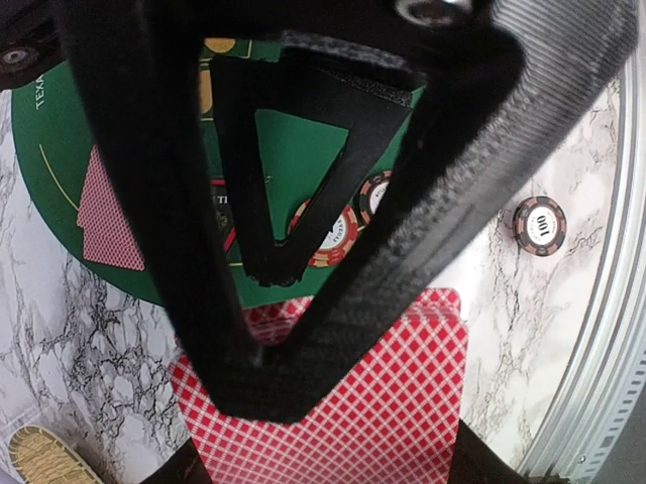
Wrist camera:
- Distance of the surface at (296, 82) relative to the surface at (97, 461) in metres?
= 0.401
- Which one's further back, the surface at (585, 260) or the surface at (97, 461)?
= surface at (97, 461)
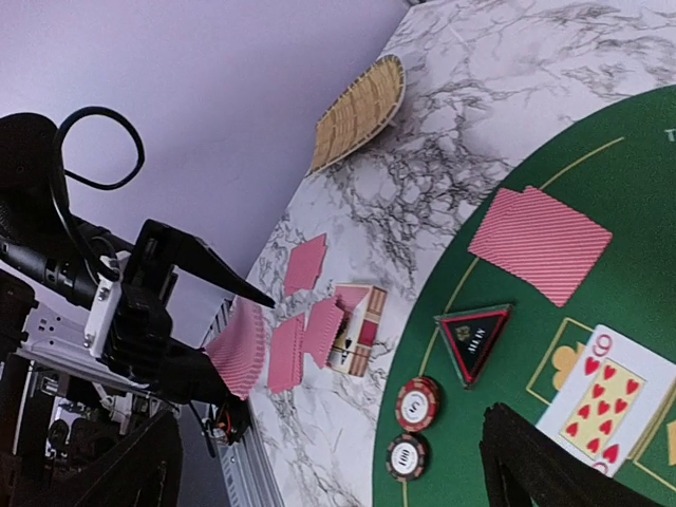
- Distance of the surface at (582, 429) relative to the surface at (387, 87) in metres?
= 0.488
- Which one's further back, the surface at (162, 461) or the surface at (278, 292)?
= surface at (278, 292)
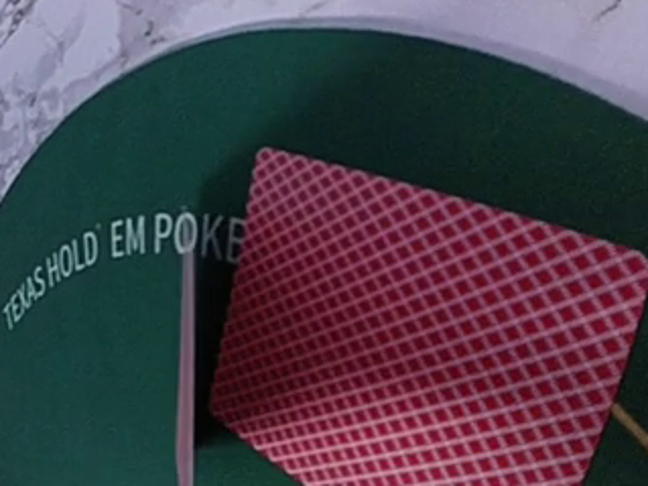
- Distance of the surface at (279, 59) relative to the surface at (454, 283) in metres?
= 0.065
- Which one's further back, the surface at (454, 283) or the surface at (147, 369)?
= surface at (147, 369)
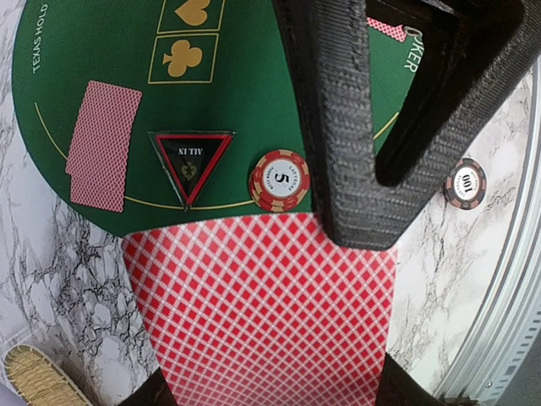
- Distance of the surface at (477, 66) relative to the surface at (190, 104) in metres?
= 0.199
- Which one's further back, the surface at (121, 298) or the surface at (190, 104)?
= surface at (121, 298)
